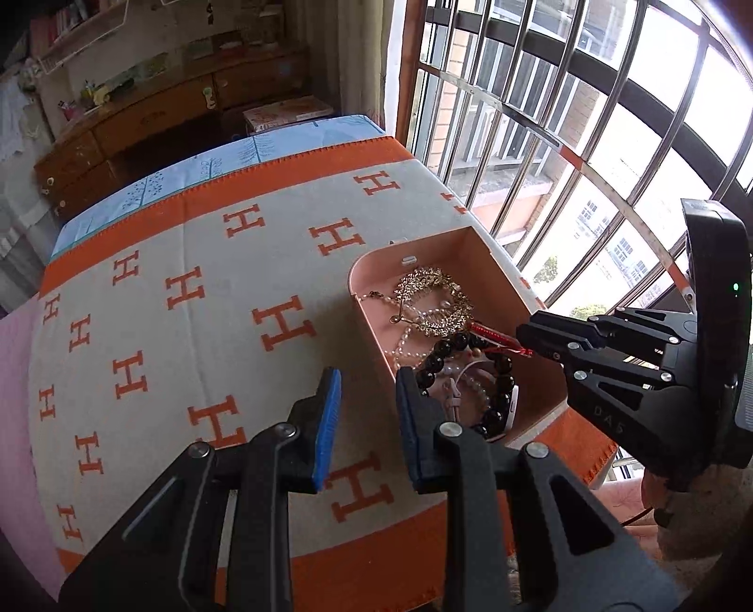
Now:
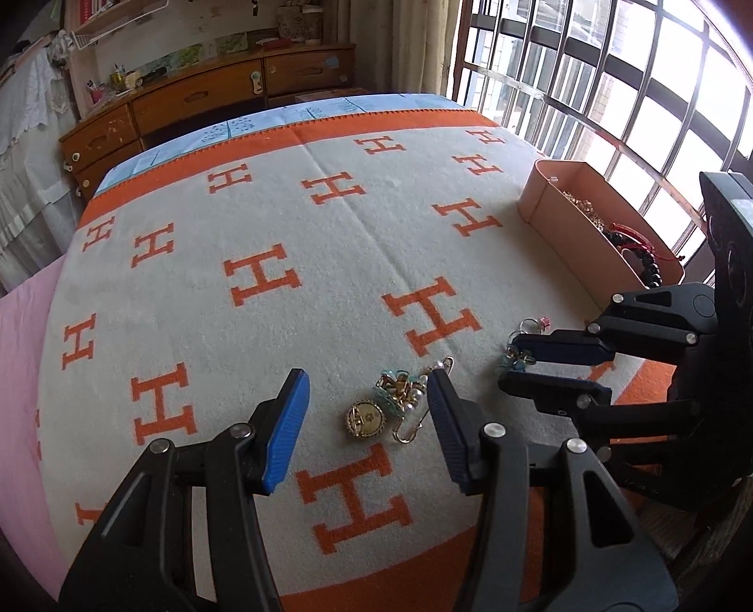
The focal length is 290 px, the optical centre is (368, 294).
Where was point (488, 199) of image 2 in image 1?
[318, 294]
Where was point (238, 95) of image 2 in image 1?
[194, 110]
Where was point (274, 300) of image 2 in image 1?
[134, 399]
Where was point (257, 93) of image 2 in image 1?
[210, 108]
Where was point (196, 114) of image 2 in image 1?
[155, 133]
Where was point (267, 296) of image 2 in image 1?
[132, 394]
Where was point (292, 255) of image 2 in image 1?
[145, 363]
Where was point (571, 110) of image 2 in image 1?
[526, 120]
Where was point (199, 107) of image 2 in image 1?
[157, 126]
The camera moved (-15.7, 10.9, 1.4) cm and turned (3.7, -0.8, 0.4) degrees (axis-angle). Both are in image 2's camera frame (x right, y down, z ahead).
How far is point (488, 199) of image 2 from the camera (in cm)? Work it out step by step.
Match in image 1: (318, 294)
Lens distortion: too large to triangulate
Depth ≈ 25.0 cm
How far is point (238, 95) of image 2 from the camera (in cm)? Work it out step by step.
Match in image 1: (194, 110)
Lens distortion: too large to triangulate
Depth ≈ 76.4 cm
